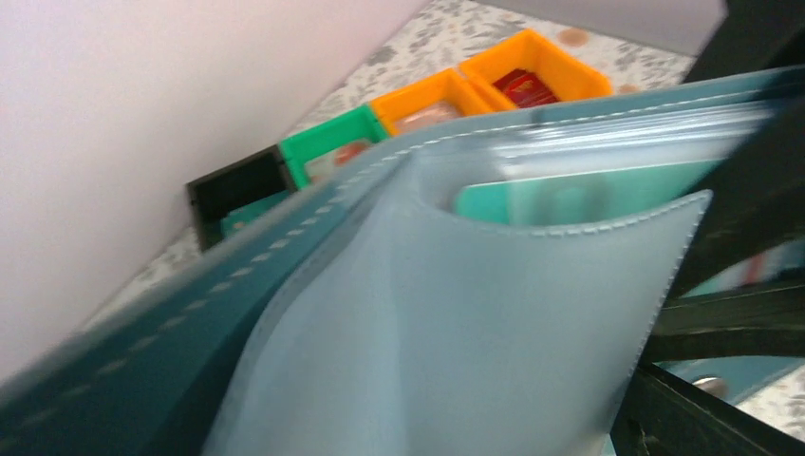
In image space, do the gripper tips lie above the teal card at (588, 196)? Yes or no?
no
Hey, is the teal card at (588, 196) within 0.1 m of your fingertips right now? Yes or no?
yes
